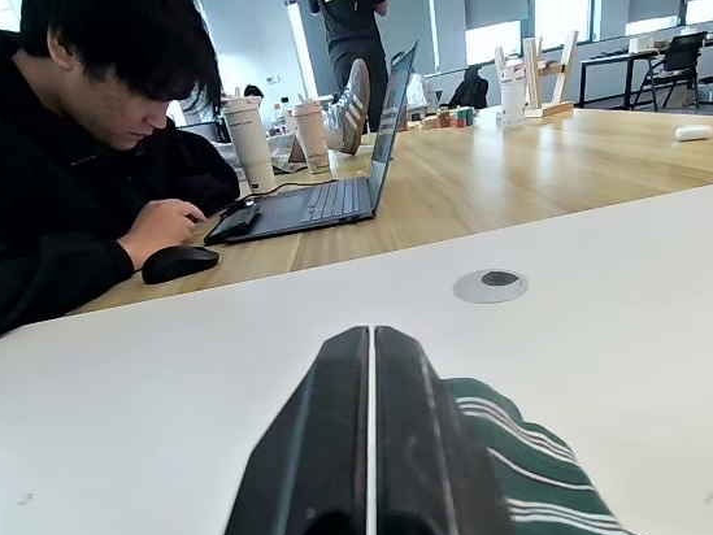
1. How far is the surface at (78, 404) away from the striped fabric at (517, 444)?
28.5 centimetres.
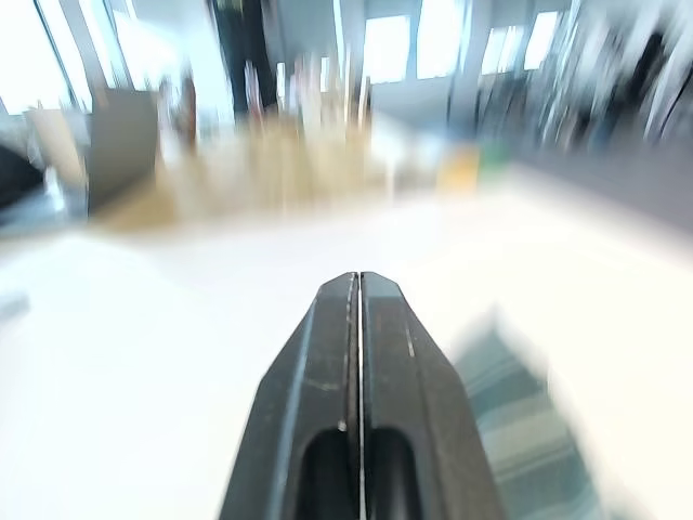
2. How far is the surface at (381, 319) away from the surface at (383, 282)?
1.7 centimetres.
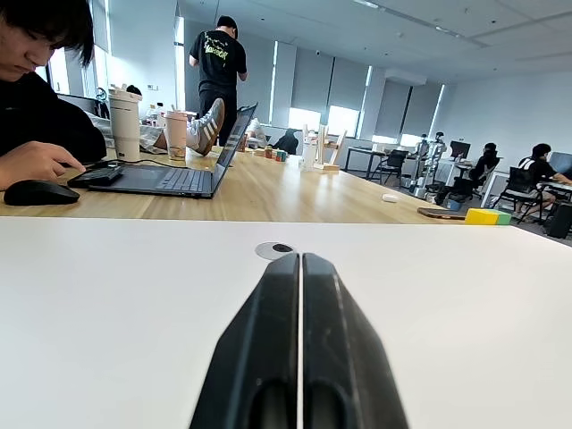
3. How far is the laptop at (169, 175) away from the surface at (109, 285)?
46.6 centimetres.
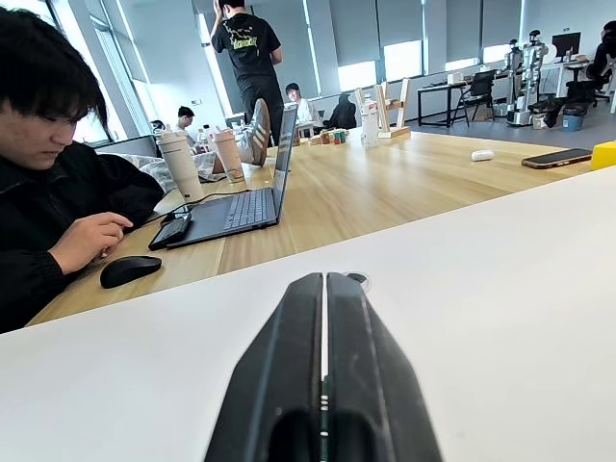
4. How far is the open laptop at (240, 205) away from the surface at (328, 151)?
58.9 centimetres.
